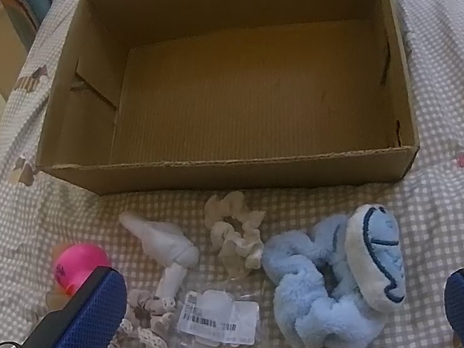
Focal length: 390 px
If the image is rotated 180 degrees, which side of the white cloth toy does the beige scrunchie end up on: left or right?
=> left
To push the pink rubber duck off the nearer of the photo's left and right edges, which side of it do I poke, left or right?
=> right
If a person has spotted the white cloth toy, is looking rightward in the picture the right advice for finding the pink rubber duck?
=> no
